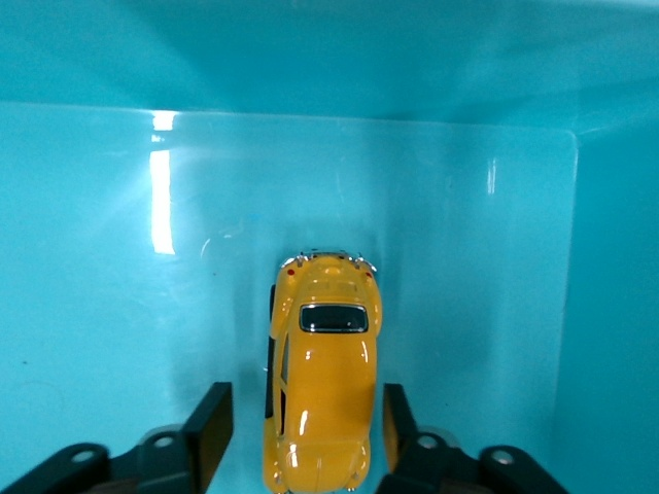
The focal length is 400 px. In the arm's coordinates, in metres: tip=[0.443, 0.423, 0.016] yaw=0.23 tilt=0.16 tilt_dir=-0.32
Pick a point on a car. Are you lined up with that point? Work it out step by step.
Car: pixel (322, 381)
Spot straight below the gripper: (307, 402)
Offset right in the picture ≈ 0.005 m
Offset up in the picture ≈ 0.019 m
Picture right, in the arm's axes = (cos(yaw), sin(yaw)) = (cos(0.23), sin(0.23)) = (0.974, 0.228)
Picture up, in the arm's axes = (-sin(yaw), cos(yaw)) = (-0.228, 0.974)
Move = offset right × picture right + offset up × picture up = 0.005 × (0.974, 0.228) + 0.019 × (-0.228, 0.974) = (0.001, 0.020) m
Target = tip + move = (0.443, 0.423) + (0.001, 0.020) = (0.444, 0.443) m
Length of the move = √(0.001² + 0.020²) = 0.02002 m
Lined up (within 0.02 m)? 0.02002 ≥ 0.02, so no
